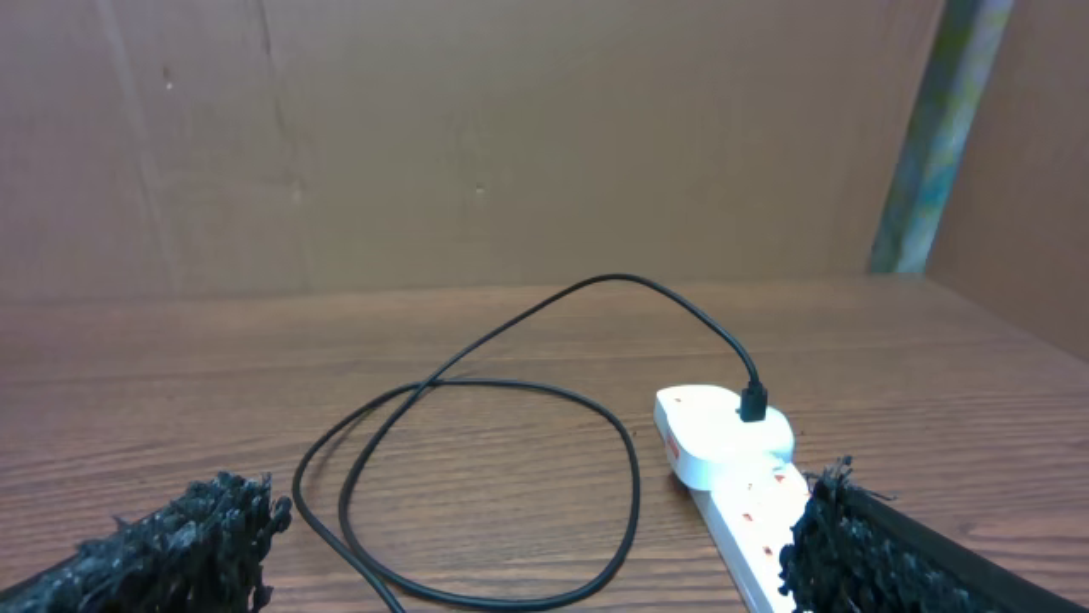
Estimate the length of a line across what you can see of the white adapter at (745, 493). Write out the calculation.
Actual size ≈ 6.2 cm
Endpoints: (699, 510), (800, 474)
Size in pixels = √((800 - 699)² + (510 - 474)²) = 107 px
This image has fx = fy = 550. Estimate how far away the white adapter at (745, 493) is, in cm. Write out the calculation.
Depth = focal length × actual size / size in pixels = 550 × 6.2 / 107 = 31.9 cm
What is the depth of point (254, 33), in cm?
51.2
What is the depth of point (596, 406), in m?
0.427
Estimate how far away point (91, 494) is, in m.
0.344
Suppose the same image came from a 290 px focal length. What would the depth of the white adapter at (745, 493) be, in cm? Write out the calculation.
Depth = focal length × actual size / size in pixels = 290 × 6.2 / 107 = 16.8 cm
